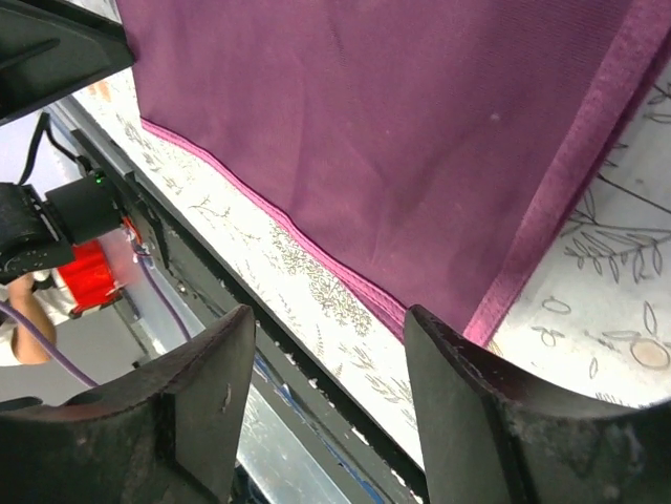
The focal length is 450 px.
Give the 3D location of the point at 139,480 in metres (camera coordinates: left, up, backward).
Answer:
(0.027, -0.032, -0.062)

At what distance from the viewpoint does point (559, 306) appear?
134 mm

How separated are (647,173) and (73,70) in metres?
0.264

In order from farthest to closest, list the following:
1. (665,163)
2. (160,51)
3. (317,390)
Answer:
1. (317,390)
2. (160,51)
3. (665,163)

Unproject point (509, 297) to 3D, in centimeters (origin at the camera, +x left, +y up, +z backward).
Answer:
(-5.3, -1.4, -14.0)

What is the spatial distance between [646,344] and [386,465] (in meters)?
0.211

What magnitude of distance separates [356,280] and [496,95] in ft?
0.355

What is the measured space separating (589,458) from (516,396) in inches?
0.99

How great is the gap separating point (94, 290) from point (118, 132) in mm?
607

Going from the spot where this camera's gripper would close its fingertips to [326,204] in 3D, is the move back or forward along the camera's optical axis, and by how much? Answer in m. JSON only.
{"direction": "forward", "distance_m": 0.046}

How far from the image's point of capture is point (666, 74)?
0.089 meters

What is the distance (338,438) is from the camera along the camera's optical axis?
340 millimetres

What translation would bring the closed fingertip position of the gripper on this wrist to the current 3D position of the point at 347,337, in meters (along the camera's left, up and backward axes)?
(-0.009, -0.027, -0.099)

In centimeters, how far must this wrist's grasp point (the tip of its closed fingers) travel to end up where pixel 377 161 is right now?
5.5

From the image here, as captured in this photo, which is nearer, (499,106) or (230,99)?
(499,106)

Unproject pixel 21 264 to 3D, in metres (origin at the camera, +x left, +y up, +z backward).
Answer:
(0.295, -0.011, -0.419)

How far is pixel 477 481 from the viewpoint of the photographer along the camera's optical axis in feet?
0.247

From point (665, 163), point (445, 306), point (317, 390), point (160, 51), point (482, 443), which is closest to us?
point (482, 443)

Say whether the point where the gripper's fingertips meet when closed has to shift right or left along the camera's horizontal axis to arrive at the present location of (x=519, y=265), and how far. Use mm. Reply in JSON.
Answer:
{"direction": "right", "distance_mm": 56}

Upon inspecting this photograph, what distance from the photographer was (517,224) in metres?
0.127

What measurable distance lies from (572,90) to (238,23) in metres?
0.135

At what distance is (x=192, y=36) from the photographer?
214mm

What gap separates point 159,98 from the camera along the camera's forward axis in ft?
0.842

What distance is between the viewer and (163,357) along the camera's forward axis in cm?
9.7

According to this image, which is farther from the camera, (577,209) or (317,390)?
(317,390)

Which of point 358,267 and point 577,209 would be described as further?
point 358,267

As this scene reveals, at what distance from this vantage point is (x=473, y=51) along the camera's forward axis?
4.42 inches
